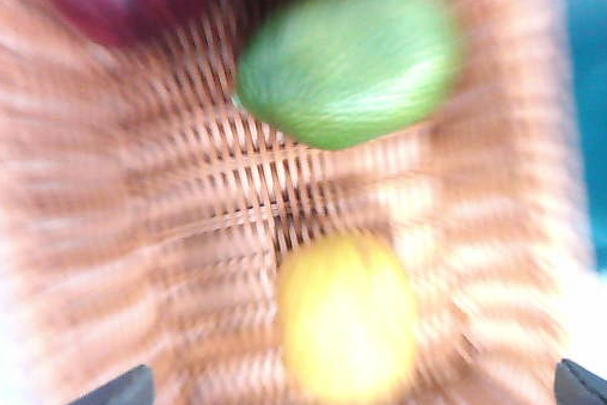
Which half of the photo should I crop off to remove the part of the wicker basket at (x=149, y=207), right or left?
Left.
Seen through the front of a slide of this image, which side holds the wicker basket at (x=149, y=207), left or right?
Left.
